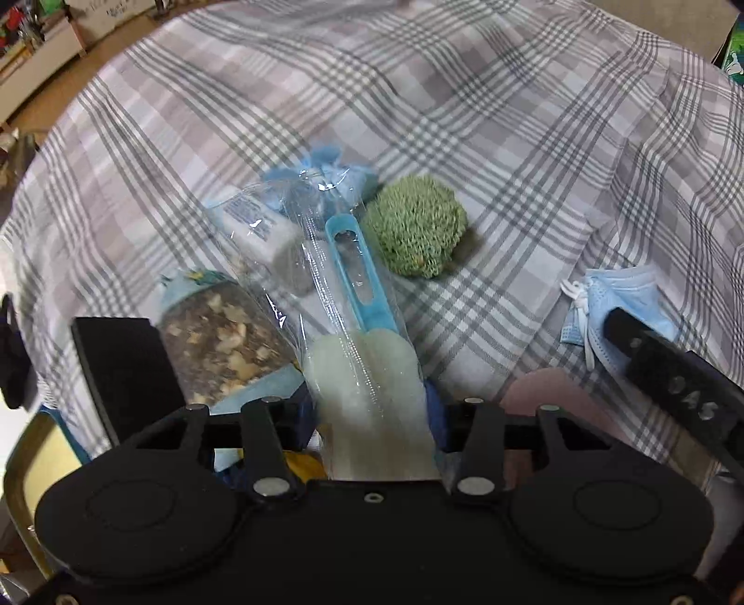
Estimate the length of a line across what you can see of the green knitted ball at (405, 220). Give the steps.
Actual size ≈ 5.3 cm
Opposite edges: (374, 201), (453, 249)
Size in the image = √((453 - 374)² + (249 - 201)²) = 92 px
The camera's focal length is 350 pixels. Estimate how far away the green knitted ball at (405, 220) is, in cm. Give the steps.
Distance = focal length × actual size / size in the image = 350 × 5.3 / 92 = 20.2 cm
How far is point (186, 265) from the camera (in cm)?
22.7
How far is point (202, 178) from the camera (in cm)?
23.9
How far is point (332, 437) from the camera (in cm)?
12.4
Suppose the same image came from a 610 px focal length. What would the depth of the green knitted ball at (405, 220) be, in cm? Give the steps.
Distance = focal length × actual size / size in the image = 610 × 5.3 / 92 = 35.1 cm
